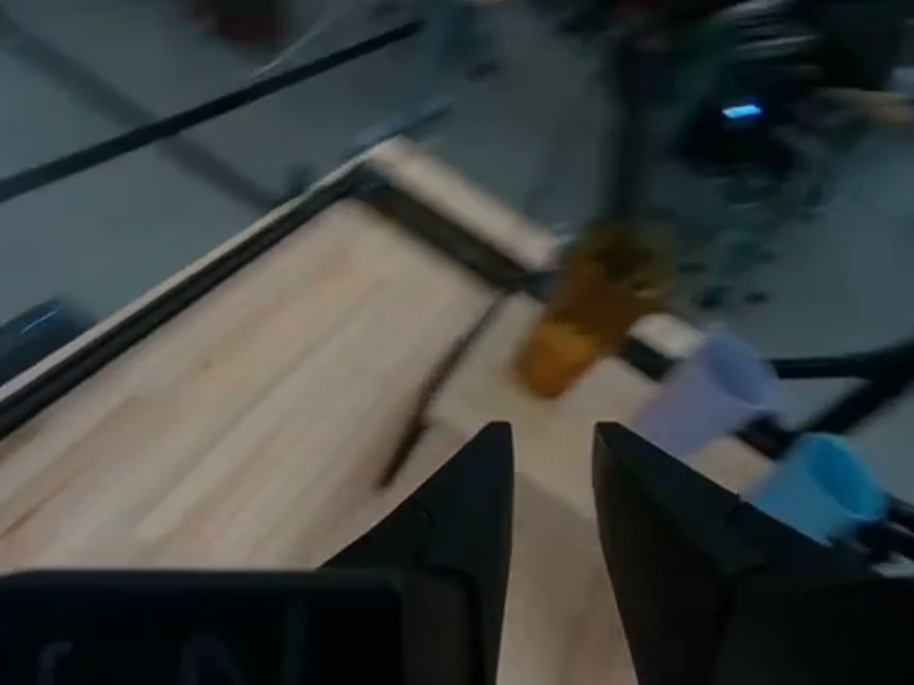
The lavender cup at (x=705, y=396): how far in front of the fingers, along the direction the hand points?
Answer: 0.379 m
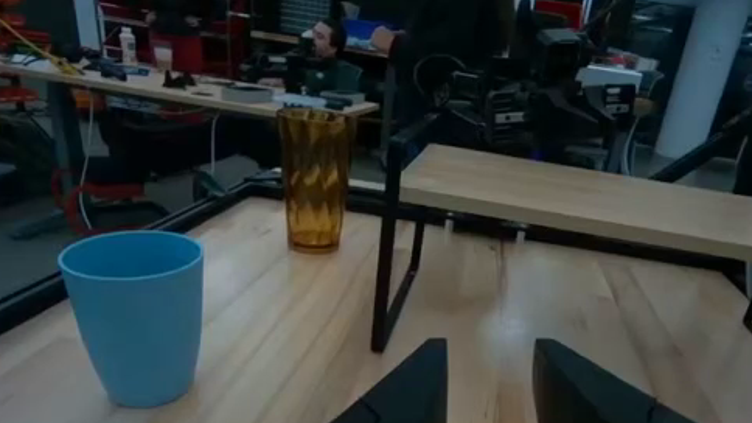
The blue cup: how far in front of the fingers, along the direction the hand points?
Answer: 0.176 m
